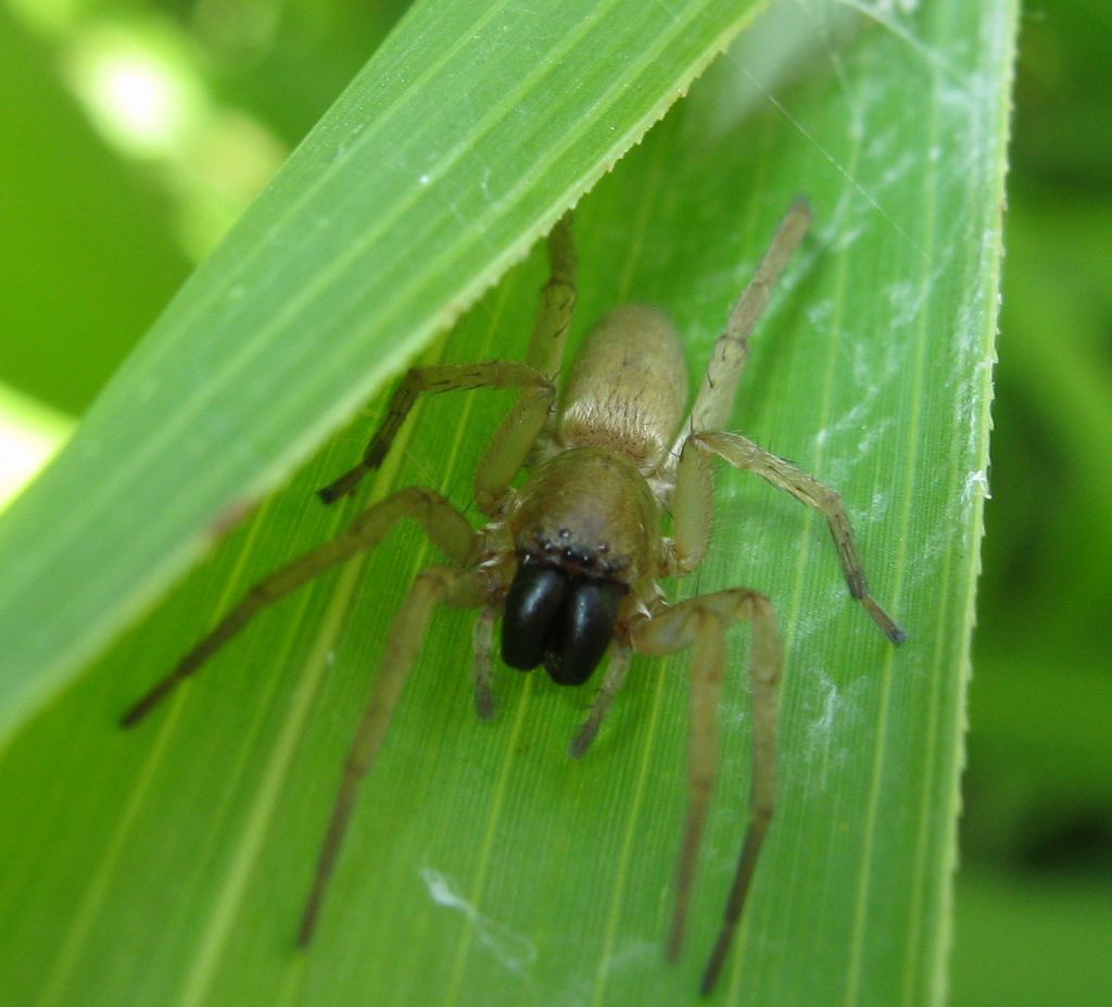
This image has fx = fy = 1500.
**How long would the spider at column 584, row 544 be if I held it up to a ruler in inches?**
Approx. 0.8 inches.

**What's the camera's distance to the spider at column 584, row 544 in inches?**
Approx. 1.4 inches.

